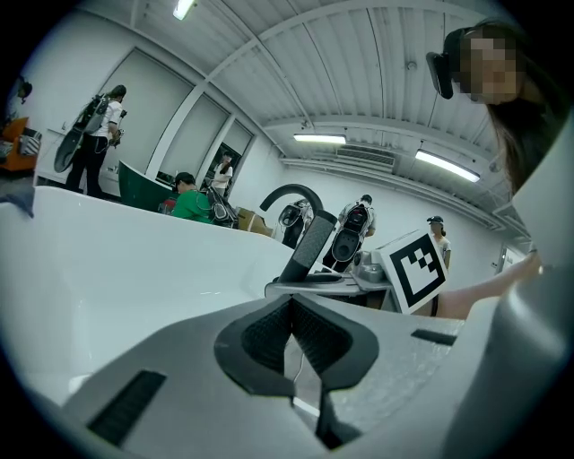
| measured depth of point (193, 209) (meters) | 1.08 |
| camera proximity point (318, 178) vs point (289, 241) | point (289, 241) |
| lens-to-point (374, 158) distance (meters) | 2.40 |
| point (308, 128) camera distance (meters) | 2.56 |
| point (315, 186) depth estimate (meters) | 3.91 |
| camera depth of point (281, 106) (meters) | 2.27 |
| measured distance point (281, 106) to point (308, 128) (meters) | 0.77 |
